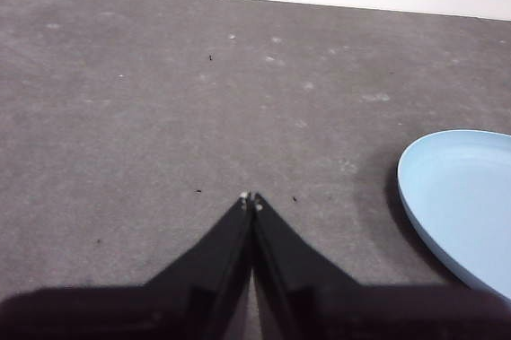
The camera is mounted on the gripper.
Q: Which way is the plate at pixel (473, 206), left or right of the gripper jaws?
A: The side of the gripper that the plate at pixel (473, 206) is on is the right.
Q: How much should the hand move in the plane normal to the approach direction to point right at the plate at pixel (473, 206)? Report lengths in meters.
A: Aligning the claw with the plate at pixel (473, 206) in the gripper's own frame takes 0.174 metres to the right and 0.101 metres down.
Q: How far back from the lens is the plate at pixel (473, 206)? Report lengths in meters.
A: The scene depth at the plate at pixel (473, 206) is 0.321 metres.
